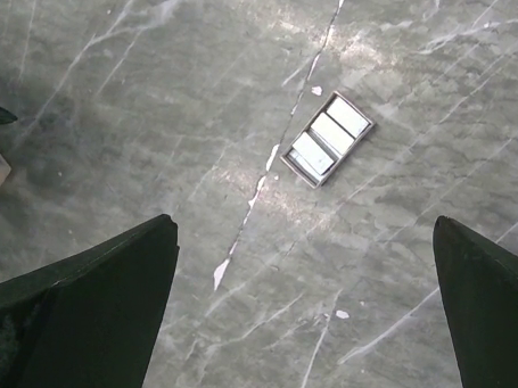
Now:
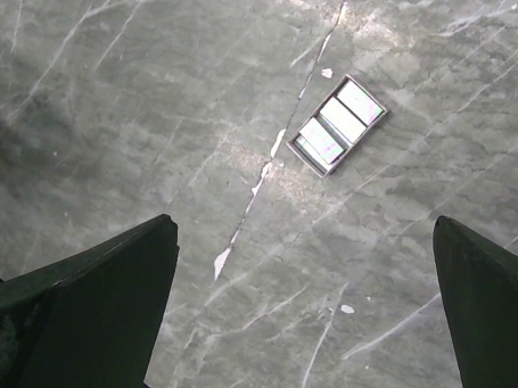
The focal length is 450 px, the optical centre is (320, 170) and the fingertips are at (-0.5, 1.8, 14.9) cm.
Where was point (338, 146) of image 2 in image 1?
[329, 158]
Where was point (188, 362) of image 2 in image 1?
[189, 373]
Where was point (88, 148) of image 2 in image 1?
[91, 167]
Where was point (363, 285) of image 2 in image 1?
[357, 290]
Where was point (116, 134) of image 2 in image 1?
[118, 154]
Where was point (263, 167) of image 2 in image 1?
[259, 181]
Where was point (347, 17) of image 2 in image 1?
[334, 39]
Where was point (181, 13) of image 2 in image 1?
[180, 38]
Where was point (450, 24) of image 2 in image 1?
[428, 42]
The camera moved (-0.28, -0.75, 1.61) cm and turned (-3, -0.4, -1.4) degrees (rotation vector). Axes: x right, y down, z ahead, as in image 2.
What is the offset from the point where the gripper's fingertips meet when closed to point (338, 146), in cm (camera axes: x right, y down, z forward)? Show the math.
Match in image 1: (329, 158)
Lens distortion: small
Without the rotation = (329, 158) rotated by (3, 0.4, 1.4) degrees = (333, 135)
Shift in y = 135 - 146 = -11 px
Pixels from centre = 135 - 170 = -35 px
Depth = (focal length * move down - pixels from centre * move ahead) / shift = (450 * (-0.75) - (-35) * 1.61) / (-11) = (-337.5 - (-56.35)) / (-11) = -281.15 / (-11) = 25.6 cm
Right of the camera = (x - centre x) * depth / focal length = (338 - 320) * 25.6 / 450 = 1.0 cm
Down from the camera = (y - centre y) * depth / focal length = (146 - 170) * 25.6 / 450 = -1.4 cm
From the fingertips = (right, down, depth) - fingertips = (1.0, -1.4, 25.6) - (-0.5, 1.8, 14.9) = (1.5, -3.2, 10.7) cm
Between the fingers? no
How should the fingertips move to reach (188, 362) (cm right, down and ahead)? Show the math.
Match in image 1: (189, 373)
Lens distortion: small
Without the rotation = (189, 373) rotated by (3, 0.4, 1.4) degrees = (191, 342)
Shift in y = 342 - 362 = -20 px
Pixels from centre = 342 - 170 = 172 px
Depth = (focal length * move down - pixels from centre * move ahead) / shift = (450 * (-0.75) - 172 * 1.61) / (-20) = (-337.5 - 276.92) / (-20) = -614.42 / (-20) = 30.7 cm
Right of the camera ~ -9.1 cm
Down from the camera ~ 13.3 cm
From the fingertips = (right, down, depth) - fingertips = (-9.1, 13.3, 30.7) - (-0.5, 1.8, 14.9) = (-8.6, 11.5, 15.8) cm
Between the fingers? no
